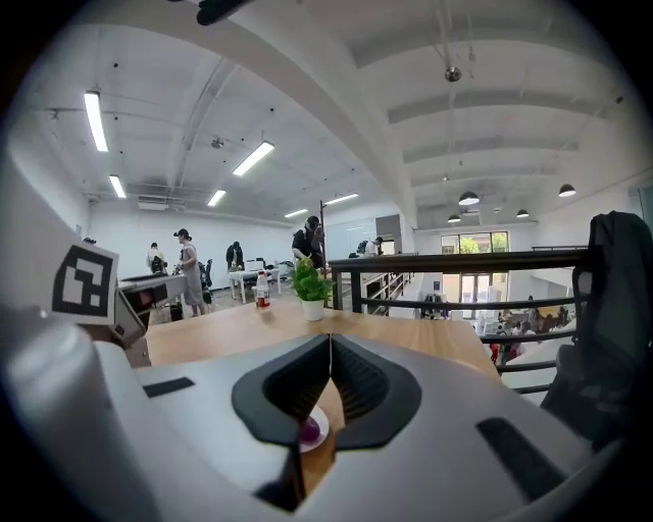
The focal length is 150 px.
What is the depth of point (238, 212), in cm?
500.8
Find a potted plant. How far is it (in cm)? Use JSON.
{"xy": [313, 291], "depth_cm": 59.5}
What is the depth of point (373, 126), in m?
1.42
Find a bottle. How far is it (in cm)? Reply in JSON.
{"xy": [261, 283], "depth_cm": 72.9}
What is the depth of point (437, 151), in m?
2.84
